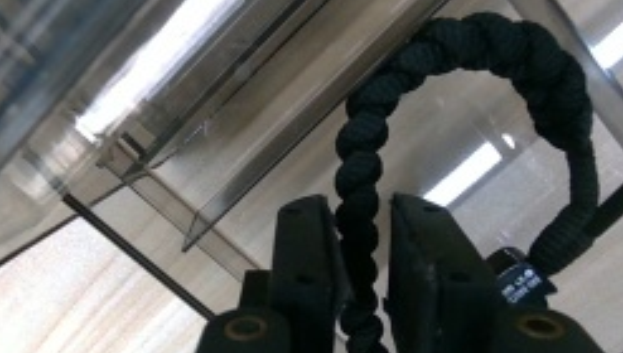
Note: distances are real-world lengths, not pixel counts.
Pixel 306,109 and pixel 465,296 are 0.081 m apart.
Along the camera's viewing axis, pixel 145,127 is 0.145 m out.
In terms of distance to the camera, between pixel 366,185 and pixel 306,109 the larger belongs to pixel 306,109.
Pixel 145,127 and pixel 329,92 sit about 0.049 m from each other.
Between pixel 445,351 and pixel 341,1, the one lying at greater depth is pixel 341,1.
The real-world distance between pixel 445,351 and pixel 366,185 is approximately 0.030 m.
